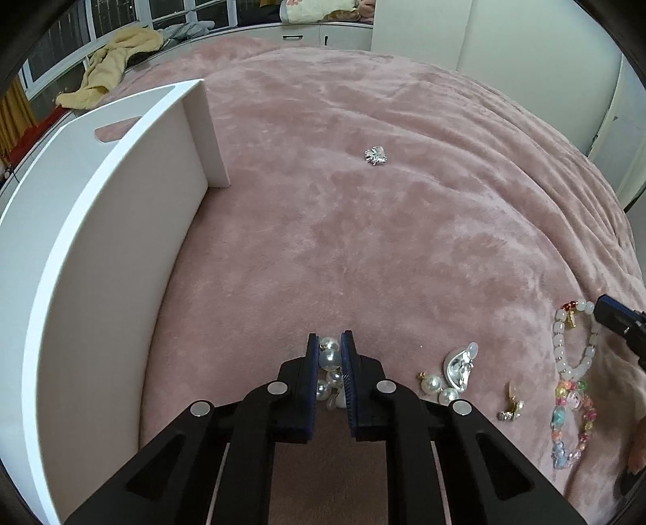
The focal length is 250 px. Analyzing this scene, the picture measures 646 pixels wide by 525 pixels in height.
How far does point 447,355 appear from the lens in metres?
0.124

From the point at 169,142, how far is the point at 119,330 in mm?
105

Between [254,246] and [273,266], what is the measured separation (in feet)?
0.068

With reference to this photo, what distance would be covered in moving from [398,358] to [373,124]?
0.233 meters

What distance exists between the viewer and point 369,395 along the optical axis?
0.245 feet

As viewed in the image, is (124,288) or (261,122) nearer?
(124,288)

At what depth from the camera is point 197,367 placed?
0.122 m

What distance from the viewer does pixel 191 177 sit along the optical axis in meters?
0.147

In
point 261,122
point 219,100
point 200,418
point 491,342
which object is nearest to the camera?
point 200,418

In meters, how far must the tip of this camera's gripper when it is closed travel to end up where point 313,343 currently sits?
0.022

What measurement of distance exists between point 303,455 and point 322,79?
1.455 ft

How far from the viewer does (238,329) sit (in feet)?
0.436

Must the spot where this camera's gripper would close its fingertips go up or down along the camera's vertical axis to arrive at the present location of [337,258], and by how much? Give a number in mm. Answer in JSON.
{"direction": "up", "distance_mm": 47}

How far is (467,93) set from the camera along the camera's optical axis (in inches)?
11.58

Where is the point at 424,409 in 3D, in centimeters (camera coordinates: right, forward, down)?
(3.3, 6.9, 4.3)

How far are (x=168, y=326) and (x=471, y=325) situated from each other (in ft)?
0.612

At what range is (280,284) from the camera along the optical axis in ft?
0.479

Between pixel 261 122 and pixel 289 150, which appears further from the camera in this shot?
pixel 261 122

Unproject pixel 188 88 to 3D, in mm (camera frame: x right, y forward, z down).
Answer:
(-76, 92, -105)

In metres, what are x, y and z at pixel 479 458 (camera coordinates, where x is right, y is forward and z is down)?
(0.039, 0.041, 0.046)

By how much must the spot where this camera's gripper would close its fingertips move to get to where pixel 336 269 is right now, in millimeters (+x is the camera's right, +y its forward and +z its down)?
(7, 19, -40)

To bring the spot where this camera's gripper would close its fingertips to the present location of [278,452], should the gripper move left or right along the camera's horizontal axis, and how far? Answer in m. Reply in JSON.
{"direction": "left", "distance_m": 0.024}

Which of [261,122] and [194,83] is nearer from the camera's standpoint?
[194,83]

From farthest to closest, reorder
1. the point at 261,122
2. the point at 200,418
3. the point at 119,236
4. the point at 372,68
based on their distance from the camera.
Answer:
the point at 372,68
the point at 261,122
the point at 119,236
the point at 200,418

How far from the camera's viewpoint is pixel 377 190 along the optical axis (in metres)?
0.180

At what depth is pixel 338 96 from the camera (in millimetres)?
266

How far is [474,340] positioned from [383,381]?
85 millimetres
